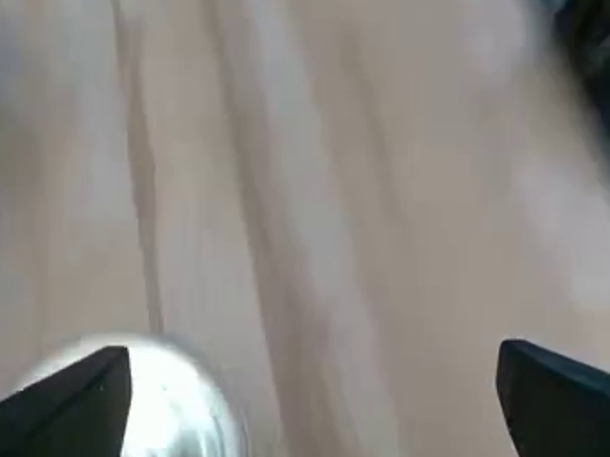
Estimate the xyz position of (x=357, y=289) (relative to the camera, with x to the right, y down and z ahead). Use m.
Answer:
(0.023, 0.028, 0.266)

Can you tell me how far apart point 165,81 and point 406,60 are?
13.2cm

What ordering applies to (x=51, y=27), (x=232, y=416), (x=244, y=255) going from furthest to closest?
(x=51, y=27) > (x=244, y=255) > (x=232, y=416)

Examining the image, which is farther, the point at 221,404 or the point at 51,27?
the point at 51,27

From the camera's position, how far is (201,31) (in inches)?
12.41

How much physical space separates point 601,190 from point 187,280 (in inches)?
8.50

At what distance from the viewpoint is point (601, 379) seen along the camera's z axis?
8.8 cm

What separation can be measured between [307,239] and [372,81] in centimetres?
10.1

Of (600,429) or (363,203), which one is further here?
(363,203)

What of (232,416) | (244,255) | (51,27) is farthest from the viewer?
(51,27)

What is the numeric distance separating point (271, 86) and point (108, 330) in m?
0.150

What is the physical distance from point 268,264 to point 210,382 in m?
0.059

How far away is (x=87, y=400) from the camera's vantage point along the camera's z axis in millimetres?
82

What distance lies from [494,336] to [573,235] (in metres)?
0.071

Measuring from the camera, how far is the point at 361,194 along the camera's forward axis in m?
0.288

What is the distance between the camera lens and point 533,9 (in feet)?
1.187

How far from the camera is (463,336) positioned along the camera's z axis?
265mm

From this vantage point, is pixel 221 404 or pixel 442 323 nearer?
pixel 221 404

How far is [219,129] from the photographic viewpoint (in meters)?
0.291

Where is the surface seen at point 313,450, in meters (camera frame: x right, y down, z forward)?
(0.003, 0.091, 0.232)

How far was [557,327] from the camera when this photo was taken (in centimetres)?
27.4

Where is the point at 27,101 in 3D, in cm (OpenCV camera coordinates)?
(-13.7, -6.3, 28.0)

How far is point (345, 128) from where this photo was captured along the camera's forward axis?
30.4 centimetres
